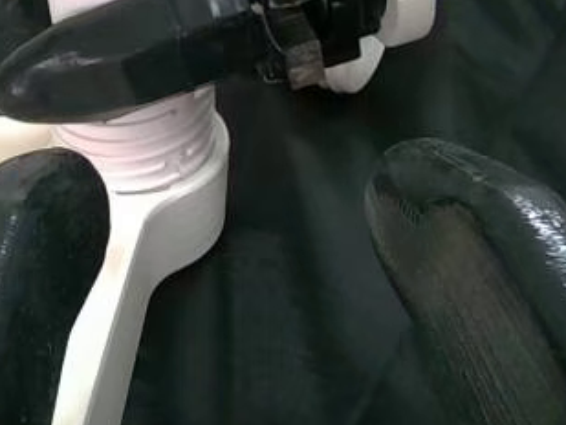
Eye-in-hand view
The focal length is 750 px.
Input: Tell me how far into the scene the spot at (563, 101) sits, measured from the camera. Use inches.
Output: 12 inches
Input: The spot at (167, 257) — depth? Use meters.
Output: 0.23 meters
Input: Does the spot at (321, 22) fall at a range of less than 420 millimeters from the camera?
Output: Yes
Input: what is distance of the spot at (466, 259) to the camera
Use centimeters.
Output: 8 centimeters
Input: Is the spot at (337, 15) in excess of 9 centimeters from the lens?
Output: Yes
